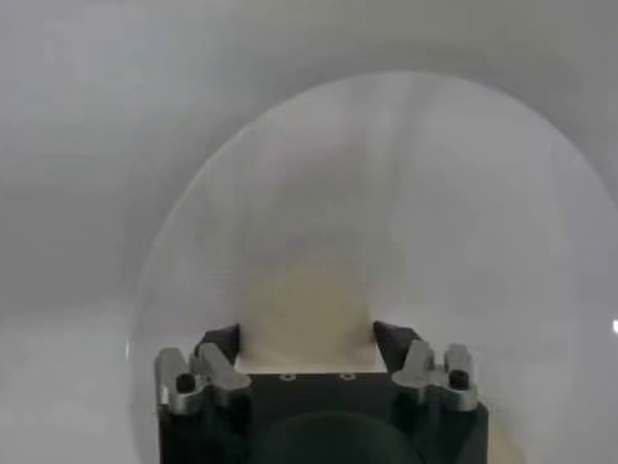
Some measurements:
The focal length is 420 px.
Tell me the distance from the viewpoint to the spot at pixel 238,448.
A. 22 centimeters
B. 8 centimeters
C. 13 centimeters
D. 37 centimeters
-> C. 13 centimeters
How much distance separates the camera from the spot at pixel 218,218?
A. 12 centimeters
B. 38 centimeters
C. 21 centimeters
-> C. 21 centimeters
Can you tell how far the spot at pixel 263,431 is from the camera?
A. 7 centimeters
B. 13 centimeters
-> B. 13 centimeters
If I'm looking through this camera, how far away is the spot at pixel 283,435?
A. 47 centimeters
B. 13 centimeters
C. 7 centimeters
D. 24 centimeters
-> B. 13 centimeters
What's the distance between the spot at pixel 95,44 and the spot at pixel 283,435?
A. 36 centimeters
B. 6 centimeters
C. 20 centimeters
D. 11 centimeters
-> C. 20 centimeters
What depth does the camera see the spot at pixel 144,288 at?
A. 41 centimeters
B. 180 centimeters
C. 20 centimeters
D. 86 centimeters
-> C. 20 centimeters
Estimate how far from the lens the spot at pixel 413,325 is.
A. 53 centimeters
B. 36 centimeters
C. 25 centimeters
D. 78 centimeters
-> C. 25 centimeters
